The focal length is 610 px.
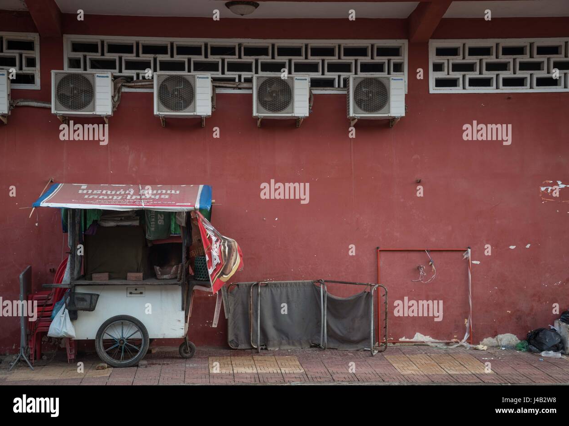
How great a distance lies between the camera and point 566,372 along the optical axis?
30.2ft

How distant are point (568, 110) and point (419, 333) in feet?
15.5

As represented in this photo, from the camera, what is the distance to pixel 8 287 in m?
10.0

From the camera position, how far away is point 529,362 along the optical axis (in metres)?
9.76

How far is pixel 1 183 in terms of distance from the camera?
1005cm

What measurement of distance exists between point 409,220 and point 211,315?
12.5 feet

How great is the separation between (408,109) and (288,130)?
7.04ft

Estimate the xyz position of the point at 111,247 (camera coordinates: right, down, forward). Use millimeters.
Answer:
(-2665, 530, 9329)

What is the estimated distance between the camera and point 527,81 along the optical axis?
35.0 feet

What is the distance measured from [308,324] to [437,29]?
18.4 feet

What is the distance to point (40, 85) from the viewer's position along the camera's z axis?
10119mm

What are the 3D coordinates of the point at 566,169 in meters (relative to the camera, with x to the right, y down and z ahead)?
(4.97, -0.77, 10.66)

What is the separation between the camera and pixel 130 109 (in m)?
10.3

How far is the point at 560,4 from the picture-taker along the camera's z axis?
33.6ft

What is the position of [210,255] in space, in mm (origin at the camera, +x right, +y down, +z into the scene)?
(-1088, 624, 8875)

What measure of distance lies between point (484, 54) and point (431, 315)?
4755 mm

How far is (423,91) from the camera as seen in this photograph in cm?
1063

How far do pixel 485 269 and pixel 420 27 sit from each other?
4307 millimetres
